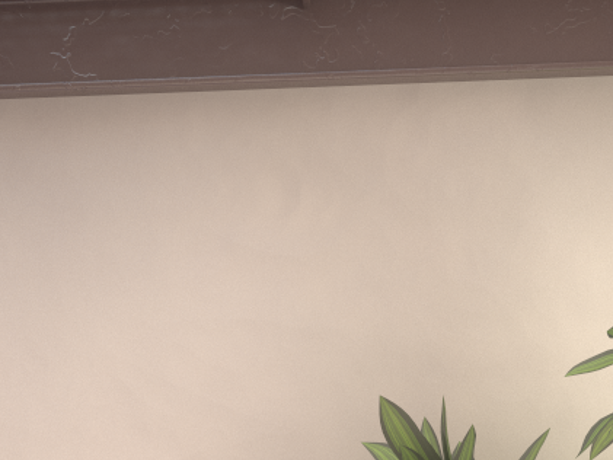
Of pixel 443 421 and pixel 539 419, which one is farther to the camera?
pixel 539 419

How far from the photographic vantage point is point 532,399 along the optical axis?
2733mm

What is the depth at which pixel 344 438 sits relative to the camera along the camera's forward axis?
8.96 feet

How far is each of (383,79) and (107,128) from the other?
0.57 m

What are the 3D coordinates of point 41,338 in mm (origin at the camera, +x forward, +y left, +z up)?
(2792, 554, -221)

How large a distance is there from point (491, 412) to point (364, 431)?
10.3 inches

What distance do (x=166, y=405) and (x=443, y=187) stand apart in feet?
2.36

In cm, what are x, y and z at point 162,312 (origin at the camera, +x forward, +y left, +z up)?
(279, 30, -17)

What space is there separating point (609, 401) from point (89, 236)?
112 centimetres

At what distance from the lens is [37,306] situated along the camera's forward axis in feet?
9.20

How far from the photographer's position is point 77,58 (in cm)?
287

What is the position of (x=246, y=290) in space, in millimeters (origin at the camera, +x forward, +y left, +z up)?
(2794, 123, -124)

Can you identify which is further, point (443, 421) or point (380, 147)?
point (380, 147)

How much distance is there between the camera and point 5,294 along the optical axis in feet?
9.23

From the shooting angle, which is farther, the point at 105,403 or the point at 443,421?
the point at 105,403

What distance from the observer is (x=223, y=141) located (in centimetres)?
285

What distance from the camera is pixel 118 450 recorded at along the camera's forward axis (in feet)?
9.01

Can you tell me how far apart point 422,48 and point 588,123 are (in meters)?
0.37

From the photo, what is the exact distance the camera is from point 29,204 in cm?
284

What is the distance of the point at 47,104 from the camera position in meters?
2.88

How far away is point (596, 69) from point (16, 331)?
1.28 metres
